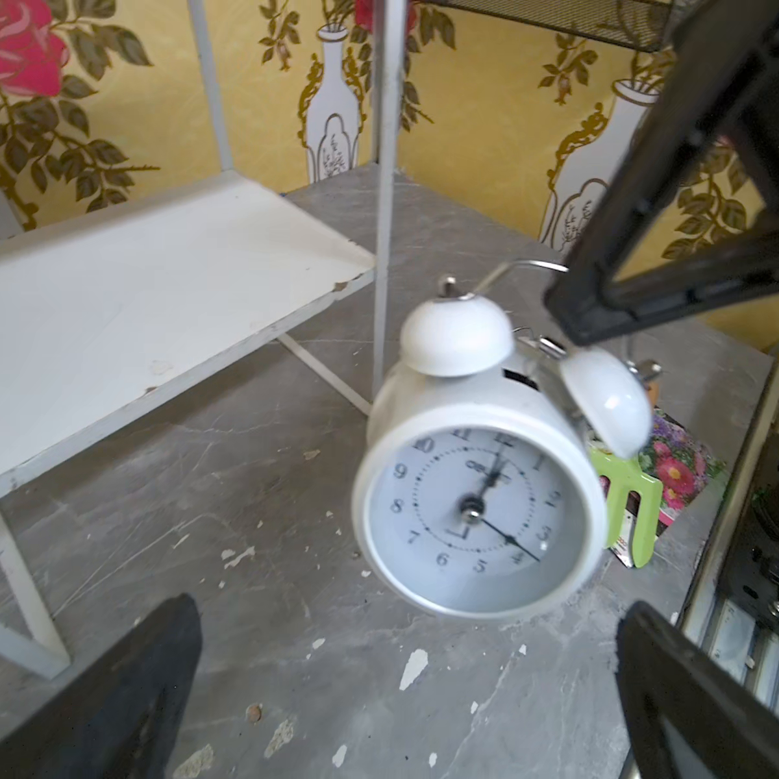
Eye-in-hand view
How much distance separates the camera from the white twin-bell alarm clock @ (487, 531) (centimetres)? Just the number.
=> 14.2
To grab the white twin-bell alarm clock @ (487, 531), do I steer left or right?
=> right
